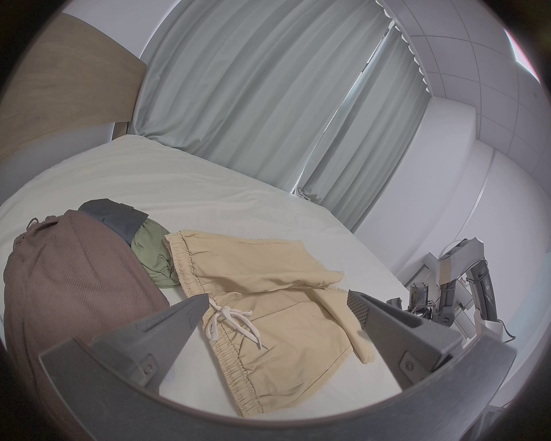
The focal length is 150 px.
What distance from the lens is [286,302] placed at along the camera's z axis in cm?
30.9

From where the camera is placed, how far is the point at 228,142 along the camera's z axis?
1.002 m

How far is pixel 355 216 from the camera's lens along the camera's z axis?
6.409 feet

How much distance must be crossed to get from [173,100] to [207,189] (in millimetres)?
755

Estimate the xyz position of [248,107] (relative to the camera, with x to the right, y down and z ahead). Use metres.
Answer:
(-0.191, -0.797, 0.892)

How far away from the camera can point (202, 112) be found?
804 mm

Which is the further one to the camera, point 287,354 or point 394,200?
point 394,200

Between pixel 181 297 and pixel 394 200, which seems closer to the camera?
pixel 181 297

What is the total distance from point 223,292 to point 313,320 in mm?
218

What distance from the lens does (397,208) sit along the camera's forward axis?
1700mm

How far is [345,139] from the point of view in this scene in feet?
4.102

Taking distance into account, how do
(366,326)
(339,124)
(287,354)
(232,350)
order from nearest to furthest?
(366,326)
(232,350)
(287,354)
(339,124)

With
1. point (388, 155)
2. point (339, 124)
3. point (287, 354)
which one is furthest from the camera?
point (388, 155)

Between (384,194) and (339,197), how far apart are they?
83.1cm

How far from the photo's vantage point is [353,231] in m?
2.135

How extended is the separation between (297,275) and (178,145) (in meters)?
1.106

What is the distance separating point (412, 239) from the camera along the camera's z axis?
154.6 centimetres

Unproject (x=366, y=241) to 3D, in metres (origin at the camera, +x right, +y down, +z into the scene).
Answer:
(1.347, 0.311, 1.982)

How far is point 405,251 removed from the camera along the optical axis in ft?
5.226

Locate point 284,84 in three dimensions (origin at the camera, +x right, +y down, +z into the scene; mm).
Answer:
(70, -994, 854)

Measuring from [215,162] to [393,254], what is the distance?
7.747ft

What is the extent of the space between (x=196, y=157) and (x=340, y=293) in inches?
44.31

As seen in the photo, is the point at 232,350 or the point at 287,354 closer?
the point at 232,350
